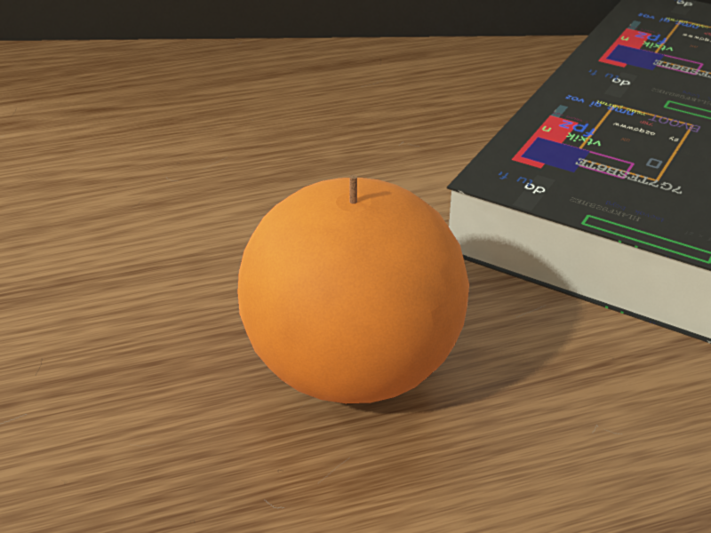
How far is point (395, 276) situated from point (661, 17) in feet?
1.041

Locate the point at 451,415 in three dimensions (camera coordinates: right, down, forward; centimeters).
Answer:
(3.5, 5.5, 37.0)

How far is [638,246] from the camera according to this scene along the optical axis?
39.5 centimetres

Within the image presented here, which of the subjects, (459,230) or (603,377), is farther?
(459,230)

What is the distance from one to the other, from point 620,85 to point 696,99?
0.036 meters

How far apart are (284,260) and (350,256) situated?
2.3 cm

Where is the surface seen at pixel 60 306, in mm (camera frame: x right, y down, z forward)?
(-122, 17, 418)

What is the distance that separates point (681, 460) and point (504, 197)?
0.423 feet

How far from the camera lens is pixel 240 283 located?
13.97 inches

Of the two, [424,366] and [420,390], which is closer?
[424,366]

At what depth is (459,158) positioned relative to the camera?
51.2 centimetres

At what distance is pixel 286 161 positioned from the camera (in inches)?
20.04

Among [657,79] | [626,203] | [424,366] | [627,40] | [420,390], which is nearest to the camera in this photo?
[424,366]

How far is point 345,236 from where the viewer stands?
0.332m

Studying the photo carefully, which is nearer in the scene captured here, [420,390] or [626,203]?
[420,390]

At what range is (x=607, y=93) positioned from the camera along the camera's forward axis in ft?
1.619

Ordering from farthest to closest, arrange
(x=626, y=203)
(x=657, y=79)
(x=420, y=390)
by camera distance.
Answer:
1. (x=657, y=79)
2. (x=626, y=203)
3. (x=420, y=390)

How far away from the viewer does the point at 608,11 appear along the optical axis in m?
0.617

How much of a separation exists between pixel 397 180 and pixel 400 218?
0.157 metres

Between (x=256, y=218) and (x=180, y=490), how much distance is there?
0.527 ft

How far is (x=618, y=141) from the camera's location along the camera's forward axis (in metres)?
0.458

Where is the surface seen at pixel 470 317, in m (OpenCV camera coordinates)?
(0.047, 0.021, 0.414)

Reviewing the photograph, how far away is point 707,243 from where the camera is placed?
39.6cm
